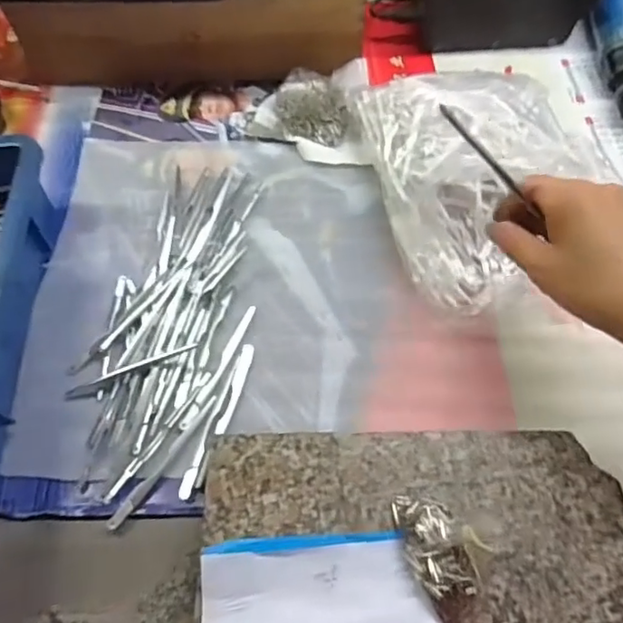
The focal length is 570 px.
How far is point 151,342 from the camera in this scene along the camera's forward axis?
16.59 inches

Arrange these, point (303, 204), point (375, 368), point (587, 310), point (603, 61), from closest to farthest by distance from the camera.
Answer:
point (587, 310) → point (375, 368) → point (303, 204) → point (603, 61)

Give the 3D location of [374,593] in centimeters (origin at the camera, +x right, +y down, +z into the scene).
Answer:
(3.4, 15.2, 32.7)

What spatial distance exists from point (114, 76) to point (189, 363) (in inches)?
13.65

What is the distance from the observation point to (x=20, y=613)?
357mm

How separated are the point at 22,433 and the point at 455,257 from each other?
1.126 feet

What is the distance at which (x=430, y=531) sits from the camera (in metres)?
0.329

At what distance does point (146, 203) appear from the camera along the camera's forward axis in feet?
1.638

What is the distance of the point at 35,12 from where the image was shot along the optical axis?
501mm

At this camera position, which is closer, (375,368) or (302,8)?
(375,368)

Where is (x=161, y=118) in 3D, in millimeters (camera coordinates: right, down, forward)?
(-150, -194, 548)

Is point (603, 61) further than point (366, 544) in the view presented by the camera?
Yes

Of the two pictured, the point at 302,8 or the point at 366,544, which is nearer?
the point at 366,544

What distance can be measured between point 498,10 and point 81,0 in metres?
0.409

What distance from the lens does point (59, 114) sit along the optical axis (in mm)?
554

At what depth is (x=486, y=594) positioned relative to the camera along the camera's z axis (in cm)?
32.6

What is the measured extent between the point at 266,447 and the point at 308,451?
0.026 m

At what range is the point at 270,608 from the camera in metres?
0.324

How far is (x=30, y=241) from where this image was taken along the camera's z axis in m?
0.429

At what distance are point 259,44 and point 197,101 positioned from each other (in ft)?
0.277

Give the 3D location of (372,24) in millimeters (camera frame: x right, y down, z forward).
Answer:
(66, -310, 590)

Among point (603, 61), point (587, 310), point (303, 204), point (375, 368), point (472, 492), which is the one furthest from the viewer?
point (603, 61)

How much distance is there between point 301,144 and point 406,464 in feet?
0.990
